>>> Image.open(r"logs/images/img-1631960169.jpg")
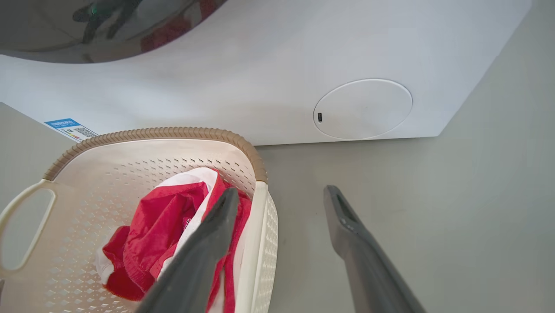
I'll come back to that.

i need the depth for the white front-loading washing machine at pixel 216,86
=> 24.3 cm
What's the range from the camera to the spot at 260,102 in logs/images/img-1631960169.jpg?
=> 26.9 cm
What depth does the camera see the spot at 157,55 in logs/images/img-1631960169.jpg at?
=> 20.4 cm
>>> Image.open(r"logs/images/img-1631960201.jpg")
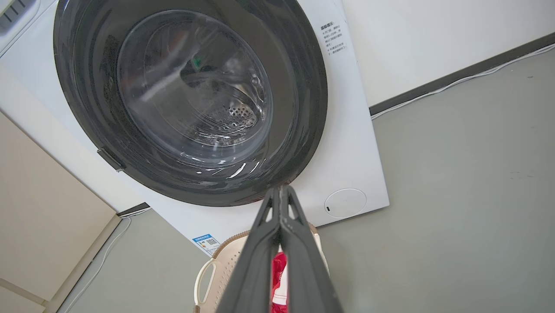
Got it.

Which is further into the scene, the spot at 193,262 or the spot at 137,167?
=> the spot at 193,262
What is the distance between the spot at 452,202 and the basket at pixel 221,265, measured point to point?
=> 59.6 cm
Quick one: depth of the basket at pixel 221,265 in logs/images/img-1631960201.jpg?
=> 53.6 cm
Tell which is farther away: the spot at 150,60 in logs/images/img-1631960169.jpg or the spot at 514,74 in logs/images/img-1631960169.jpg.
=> the spot at 514,74 in logs/images/img-1631960169.jpg
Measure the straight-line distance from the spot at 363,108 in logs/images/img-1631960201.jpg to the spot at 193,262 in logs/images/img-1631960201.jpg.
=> 73.7 cm
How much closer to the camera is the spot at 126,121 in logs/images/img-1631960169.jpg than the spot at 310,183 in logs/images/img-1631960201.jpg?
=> 23.3 cm
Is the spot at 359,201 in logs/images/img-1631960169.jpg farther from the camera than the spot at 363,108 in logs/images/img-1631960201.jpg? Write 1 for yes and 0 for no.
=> 0
